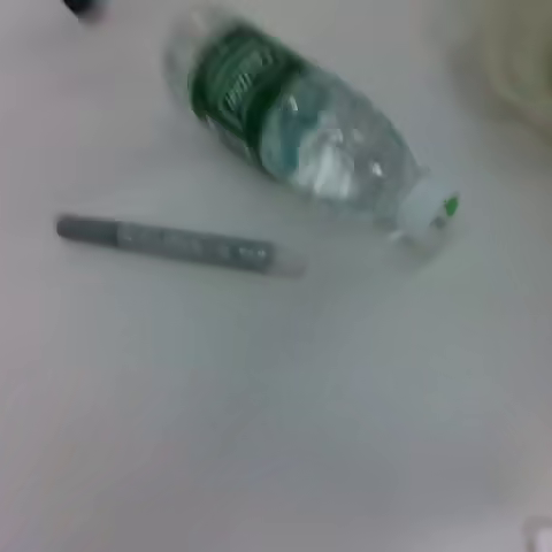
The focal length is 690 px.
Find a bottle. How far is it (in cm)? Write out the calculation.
Pixel: (288, 115)
Edges: (275, 178), (340, 81)
Size in the image = sqrt((340 - 275)**2 + (178 - 81)**2) = 117 px
Real size ~ 6.0 cm
Distance from the camera = focal length * real size / size in the image = 690 * 6.0 / 117 = 35.4 cm
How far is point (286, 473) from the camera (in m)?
0.30
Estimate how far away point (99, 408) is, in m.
0.32
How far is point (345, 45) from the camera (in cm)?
45.2
